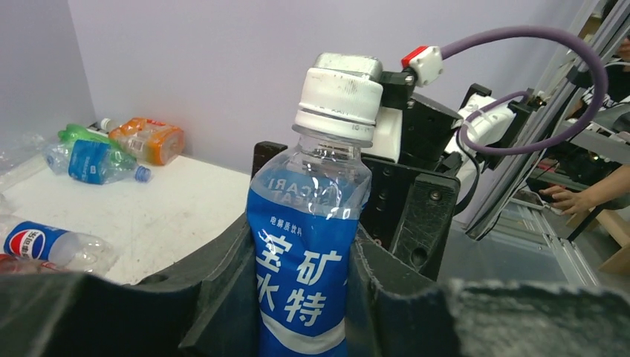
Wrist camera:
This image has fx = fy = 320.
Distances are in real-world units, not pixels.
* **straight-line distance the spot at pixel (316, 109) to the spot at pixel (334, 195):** 3.1 cm
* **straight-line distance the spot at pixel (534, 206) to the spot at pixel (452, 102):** 50.9 cm
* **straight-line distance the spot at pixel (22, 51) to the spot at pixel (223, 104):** 39.7 cm
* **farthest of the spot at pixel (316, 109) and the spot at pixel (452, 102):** the spot at pixel (452, 102)
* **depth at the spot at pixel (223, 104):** 77.5 cm
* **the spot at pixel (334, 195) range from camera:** 10.9 cm
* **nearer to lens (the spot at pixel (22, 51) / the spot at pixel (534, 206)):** the spot at pixel (22, 51)
